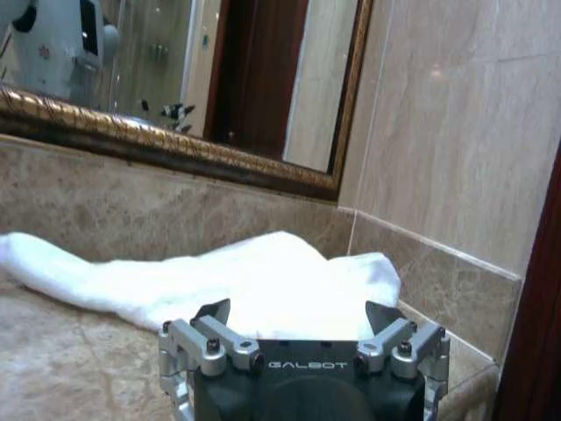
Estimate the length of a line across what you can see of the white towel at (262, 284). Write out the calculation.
True span ~ 50.9 cm
Edge pixels: (15, 278), (398, 288)
Apparent span = sqrt((398 - 15)**2 + (288 - 278)**2) = 383 px
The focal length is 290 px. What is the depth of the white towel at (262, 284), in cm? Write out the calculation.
Depth = focal length * true span / apparent span = 290 * 50.9 / 383 = 38.5 cm
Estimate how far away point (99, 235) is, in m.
0.41
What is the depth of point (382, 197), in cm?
67.6
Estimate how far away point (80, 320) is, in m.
0.30
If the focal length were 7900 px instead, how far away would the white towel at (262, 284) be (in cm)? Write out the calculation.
Depth = focal length * true span / apparent span = 7900 * 50.9 / 383 = 1049.9 cm
